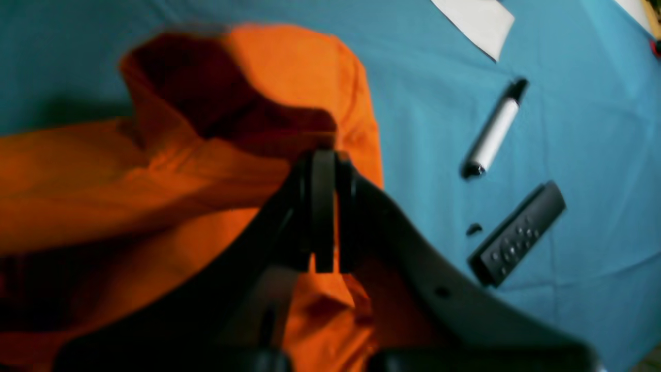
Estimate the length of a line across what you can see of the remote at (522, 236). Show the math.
Actual size ≈ 4.1 cm
Endpoints: (504, 220), (532, 246)
Size in the image = √((532 − 504)² + (246 − 220)²) = 38 px
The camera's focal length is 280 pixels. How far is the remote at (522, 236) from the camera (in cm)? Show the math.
Depth = focal length × actual size / size in the image = 280 × 4.1 / 38 = 30.2 cm
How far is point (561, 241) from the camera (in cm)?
35.1
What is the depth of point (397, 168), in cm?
25.8
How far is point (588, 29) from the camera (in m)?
0.449
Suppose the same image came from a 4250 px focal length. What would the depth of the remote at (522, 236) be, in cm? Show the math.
Depth = focal length × actual size / size in the image = 4250 × 4.1 / 38 = 458.6 cm
